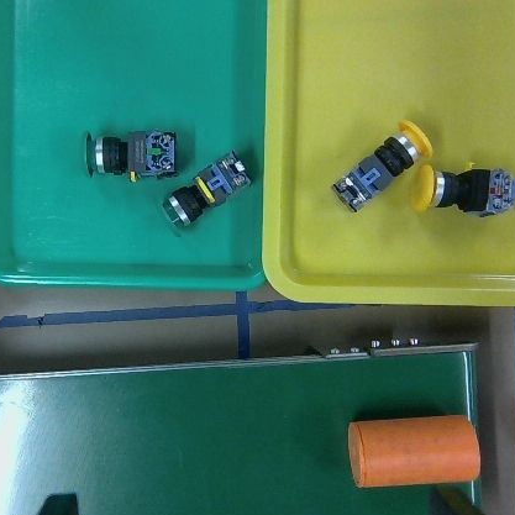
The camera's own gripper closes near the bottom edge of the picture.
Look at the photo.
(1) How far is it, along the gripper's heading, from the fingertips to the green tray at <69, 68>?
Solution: about 360 mm
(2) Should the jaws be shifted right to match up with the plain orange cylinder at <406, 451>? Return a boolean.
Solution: true
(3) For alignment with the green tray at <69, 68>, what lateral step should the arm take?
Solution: left by 132 mm
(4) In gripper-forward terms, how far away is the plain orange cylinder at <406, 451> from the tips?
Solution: about 241 mm
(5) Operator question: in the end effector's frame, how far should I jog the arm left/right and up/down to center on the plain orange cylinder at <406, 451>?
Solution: right by 129 mm and down by 79 mm
